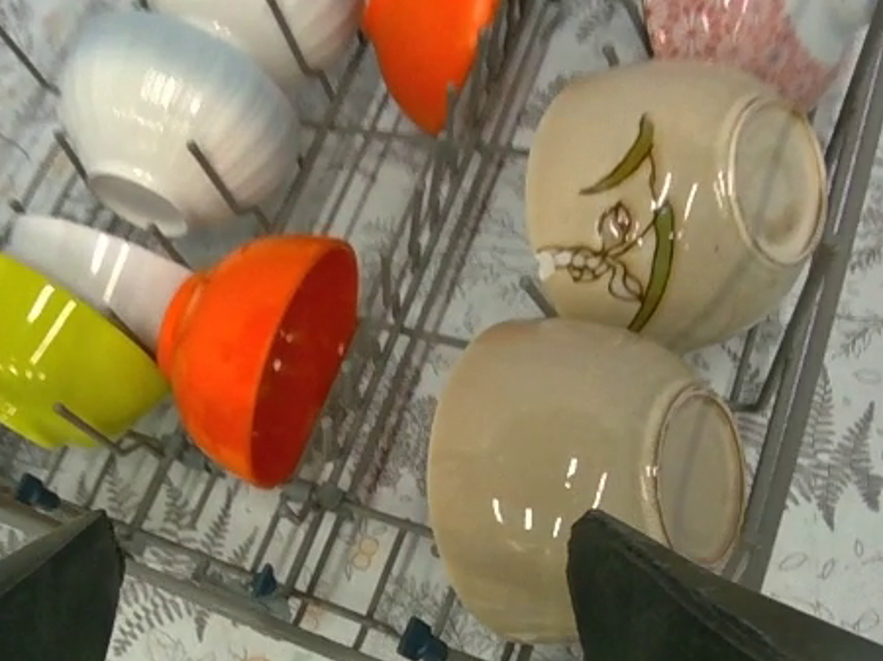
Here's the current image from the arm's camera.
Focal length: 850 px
To fit around the orange bowl near 265,312, the fingers should spread 3 inches.
Side to side, the width of the white bowl near 161,87 is about 4 inches.
The 3D distance between the white bowl near 161,87 and the yellow-green bowl near 34,352 comes to 5 inches.
